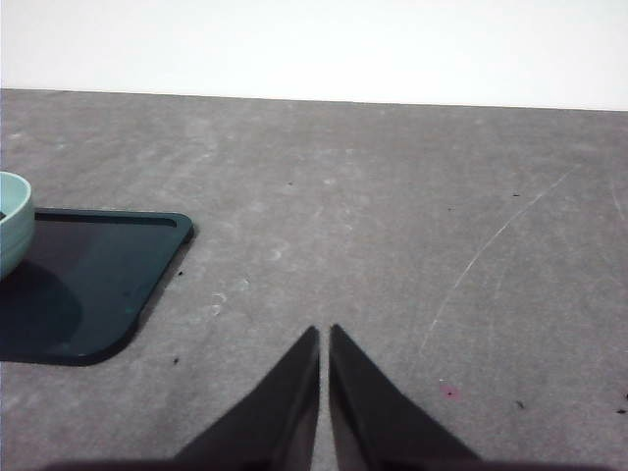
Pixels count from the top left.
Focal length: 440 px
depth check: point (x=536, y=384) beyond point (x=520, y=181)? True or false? false
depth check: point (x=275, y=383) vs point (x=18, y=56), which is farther point (x=18, y=56)
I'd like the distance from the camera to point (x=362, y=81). ~66.7cm
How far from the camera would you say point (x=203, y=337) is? ~28.0cm
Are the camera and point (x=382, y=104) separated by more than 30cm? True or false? true
